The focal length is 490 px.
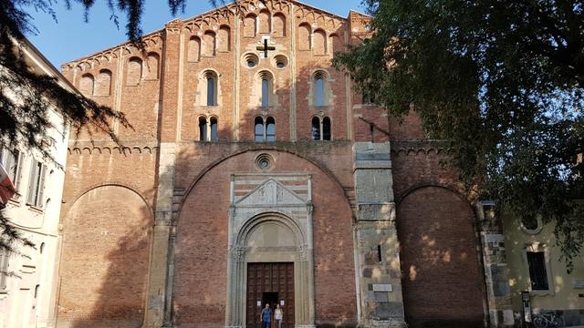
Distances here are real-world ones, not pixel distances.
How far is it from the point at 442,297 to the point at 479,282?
158 cm

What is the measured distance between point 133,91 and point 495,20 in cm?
1493

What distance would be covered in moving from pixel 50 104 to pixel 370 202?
49.8 ft

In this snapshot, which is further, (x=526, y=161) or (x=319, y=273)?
(x=319, y=273)

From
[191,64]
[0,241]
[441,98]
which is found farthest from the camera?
[191,64]

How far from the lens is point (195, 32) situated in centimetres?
2111

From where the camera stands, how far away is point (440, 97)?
40.7ft

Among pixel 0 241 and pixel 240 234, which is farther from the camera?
pixel 240 234

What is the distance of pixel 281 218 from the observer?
18938 millimetres

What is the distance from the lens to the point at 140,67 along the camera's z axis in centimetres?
2091

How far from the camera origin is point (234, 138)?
1977 centimetres

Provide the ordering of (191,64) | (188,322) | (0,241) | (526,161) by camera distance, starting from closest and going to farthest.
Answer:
(0,241) < (526,161) < (188,322) < (191,64)

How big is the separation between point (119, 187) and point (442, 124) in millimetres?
12599

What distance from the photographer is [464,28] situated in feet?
34.8

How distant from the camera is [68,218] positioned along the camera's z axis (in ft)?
62.1

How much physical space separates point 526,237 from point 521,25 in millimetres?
11607

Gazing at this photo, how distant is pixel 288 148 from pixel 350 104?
10.5 feet

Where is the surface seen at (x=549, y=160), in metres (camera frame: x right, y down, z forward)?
(5.62, -0.07, 10.58)

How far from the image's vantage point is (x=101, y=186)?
759 inches

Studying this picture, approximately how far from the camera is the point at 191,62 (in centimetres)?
2080

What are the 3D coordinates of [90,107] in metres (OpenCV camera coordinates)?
(-1.92, -0.53, 4.62)

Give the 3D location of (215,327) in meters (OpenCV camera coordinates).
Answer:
(-2.75, 5.91, 17.50)

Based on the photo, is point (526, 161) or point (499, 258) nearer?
point (526, 161)
